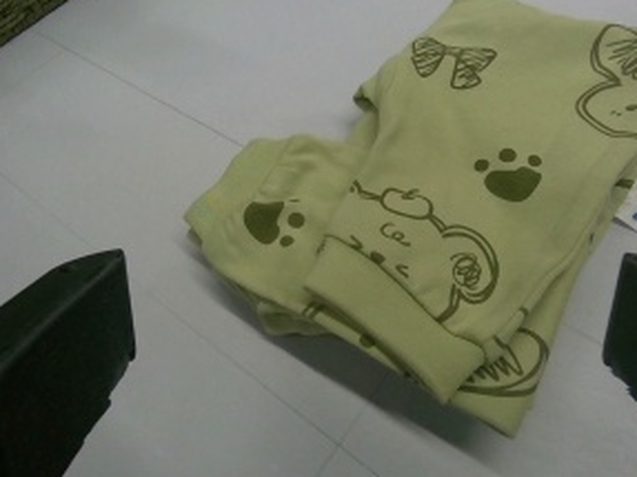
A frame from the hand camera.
Query: How much distance separates the camera from the point at x=225, y=300? (in centimetres)
Result: Approximately 22.0 centimetres.
Query: Please identify which of the point at x=276, y=309 and the point at x=258, y=145 is nearest the camera.
Result: The point at x=276, y=309.
Query: Checking: how far is the point at x=584, y=302 from my camera right now? (in centimetres)
Result: Approximately 20.1 centimetres.
Query: Distance of the point at x=373, y=287 from the lens? (in centimetres)
Result: Approximately 17.2 centimetres.
Query: The point at x=591, y=285 — depth? (in centimetres)
Result: Approximately 20.4 centimetres.
Query: So is the point at x=380, y=136 further from the camera than 40 centimetres, would you say?
Result: Nope.
